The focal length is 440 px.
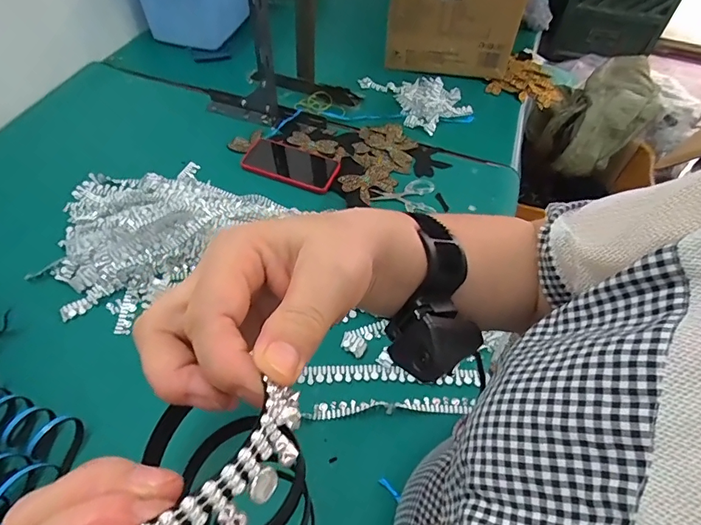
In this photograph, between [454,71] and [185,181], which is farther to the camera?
[454,71]

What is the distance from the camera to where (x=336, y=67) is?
4.598ft

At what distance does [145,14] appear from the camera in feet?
3.24

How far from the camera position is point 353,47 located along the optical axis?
136.1 centimetres

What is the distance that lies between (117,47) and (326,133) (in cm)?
57.3

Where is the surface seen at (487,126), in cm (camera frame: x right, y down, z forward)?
(28.9, -28.9, 93.9)

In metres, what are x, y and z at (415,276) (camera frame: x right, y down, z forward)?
(0.038, 0.008, 0.257)

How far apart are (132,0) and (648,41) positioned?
2.28 metres

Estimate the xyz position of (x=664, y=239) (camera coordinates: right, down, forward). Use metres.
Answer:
(0.165, -0.012, 0.233)

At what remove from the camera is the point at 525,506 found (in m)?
0.22

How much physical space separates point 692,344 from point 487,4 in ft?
2.88

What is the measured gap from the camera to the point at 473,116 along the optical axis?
2.984ft

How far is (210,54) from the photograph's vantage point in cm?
100.1

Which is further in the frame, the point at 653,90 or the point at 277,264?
the point at 653,90

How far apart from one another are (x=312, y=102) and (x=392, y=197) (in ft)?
1.02

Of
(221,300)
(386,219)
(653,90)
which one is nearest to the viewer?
(221,300)

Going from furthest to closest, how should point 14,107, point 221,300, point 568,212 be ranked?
point 14,107 → point 568,212 → point 221,300

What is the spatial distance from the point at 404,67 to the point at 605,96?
658mm

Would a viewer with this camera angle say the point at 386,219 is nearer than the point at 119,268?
Yes

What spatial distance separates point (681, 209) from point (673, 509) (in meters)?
0.15

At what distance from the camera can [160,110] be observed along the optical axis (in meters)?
0.91

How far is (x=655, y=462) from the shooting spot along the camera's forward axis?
187 millimetres

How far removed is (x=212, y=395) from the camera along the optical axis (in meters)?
0.15
